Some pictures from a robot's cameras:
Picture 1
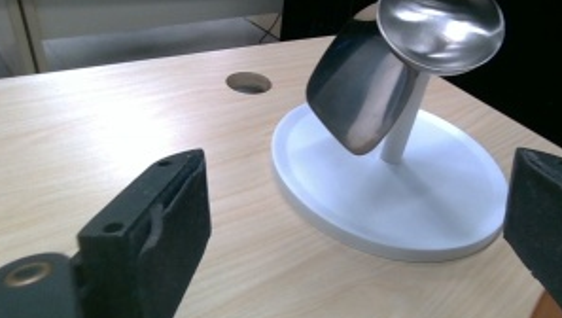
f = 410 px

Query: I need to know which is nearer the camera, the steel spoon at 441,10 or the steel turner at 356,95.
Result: steel spoon
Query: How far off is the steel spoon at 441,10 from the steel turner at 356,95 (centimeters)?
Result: 7.7
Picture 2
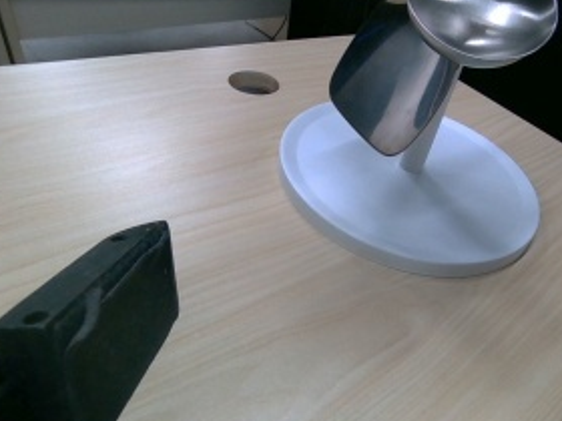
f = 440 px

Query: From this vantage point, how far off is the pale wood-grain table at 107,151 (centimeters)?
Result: 32.5
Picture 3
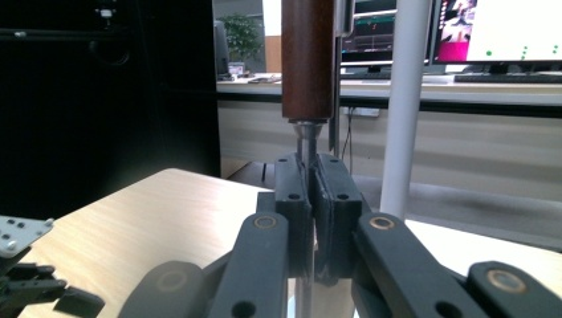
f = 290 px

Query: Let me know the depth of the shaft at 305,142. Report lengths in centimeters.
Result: 10.3
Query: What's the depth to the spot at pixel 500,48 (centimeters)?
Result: 135.6
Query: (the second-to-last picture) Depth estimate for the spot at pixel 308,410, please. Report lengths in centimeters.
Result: 20.0
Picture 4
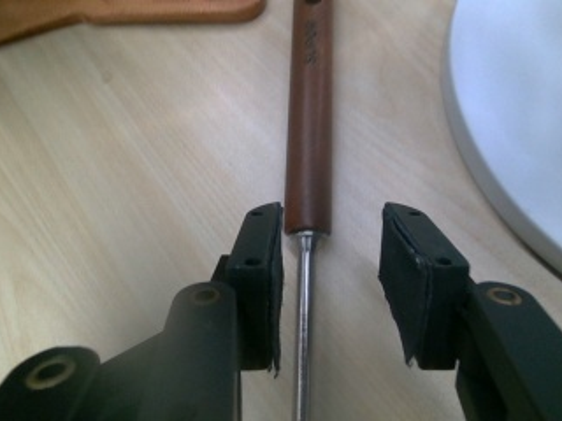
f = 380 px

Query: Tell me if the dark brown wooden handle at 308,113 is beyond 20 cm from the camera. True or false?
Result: False.
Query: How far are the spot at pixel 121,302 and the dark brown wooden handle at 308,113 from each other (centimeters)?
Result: 10.3
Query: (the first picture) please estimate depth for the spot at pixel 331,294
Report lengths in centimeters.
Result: 25.4
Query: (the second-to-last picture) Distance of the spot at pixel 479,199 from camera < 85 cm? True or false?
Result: False.
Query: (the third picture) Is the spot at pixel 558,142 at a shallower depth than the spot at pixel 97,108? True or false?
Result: True.
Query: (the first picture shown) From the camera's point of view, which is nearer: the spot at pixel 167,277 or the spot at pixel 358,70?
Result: spot at pixel 167,277
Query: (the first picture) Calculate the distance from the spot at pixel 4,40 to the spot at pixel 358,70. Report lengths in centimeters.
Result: 137.7
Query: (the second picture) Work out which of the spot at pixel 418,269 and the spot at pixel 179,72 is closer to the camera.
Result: spot at pixel 418,269
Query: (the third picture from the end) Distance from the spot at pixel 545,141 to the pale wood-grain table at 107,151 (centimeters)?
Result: 41.4
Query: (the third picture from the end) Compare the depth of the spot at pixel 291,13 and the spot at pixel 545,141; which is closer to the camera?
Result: spot at pixel 545,141
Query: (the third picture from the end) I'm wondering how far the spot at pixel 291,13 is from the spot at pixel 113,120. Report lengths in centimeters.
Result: 112.5
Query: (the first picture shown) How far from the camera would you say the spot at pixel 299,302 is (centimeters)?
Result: 24.8
